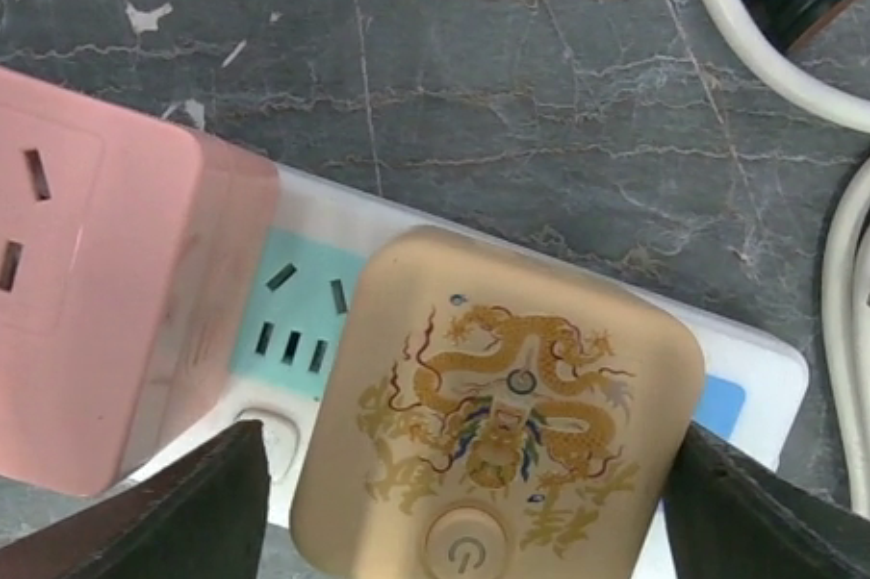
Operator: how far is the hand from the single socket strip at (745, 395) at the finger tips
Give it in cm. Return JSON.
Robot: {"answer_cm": 7}
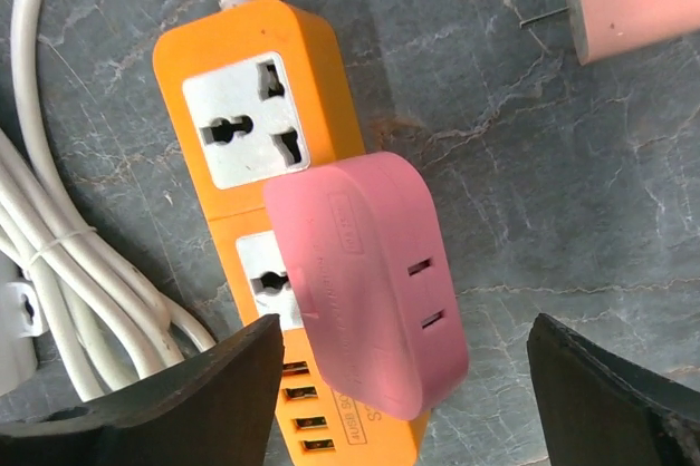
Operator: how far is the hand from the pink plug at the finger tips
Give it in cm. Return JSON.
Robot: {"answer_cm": 3}
